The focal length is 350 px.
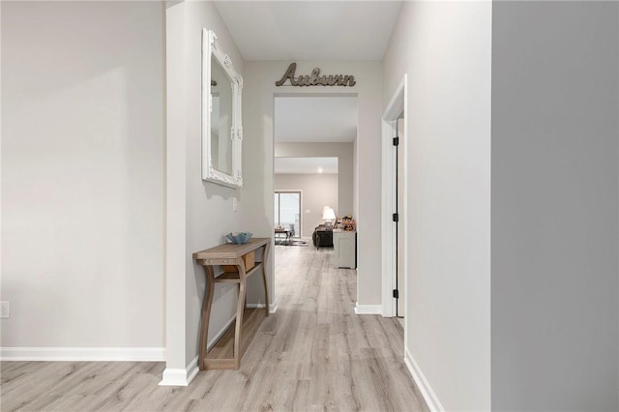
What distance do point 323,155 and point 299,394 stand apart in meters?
6.88

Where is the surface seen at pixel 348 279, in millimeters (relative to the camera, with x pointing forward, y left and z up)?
(5684, -630, -1174)

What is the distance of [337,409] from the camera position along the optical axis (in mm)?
1871

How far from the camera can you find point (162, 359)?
249cm

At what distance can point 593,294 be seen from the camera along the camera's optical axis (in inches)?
47.2

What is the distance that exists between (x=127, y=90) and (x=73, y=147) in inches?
21.7

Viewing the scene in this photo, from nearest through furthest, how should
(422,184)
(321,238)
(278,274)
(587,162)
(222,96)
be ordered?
(587,162)
(422,184)
(222,96)
(278,274)
(321,238)

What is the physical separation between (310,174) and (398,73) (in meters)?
11.5

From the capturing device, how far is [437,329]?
180 centimetres

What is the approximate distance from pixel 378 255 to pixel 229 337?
1.69 metres

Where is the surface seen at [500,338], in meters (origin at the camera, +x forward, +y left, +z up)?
(1.20, -0.65, -0.45)

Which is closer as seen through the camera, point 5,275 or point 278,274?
point 5,275

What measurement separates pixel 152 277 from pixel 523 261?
2269 millimetres

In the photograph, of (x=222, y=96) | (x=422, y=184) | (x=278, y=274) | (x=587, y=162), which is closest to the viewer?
(x=587, y=162)

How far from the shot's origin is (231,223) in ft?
10.9

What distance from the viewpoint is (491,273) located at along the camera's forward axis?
3.93 ft

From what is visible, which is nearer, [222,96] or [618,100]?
[618,100]

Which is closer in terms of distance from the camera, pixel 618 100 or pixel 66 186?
pixel 618 100

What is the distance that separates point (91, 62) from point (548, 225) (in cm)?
291

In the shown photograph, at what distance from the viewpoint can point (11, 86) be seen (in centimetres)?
250

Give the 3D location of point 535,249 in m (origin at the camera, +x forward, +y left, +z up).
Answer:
(1.19, -0.76, -0.14)

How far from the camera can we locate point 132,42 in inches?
98.4

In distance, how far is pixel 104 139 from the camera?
8.20 feet
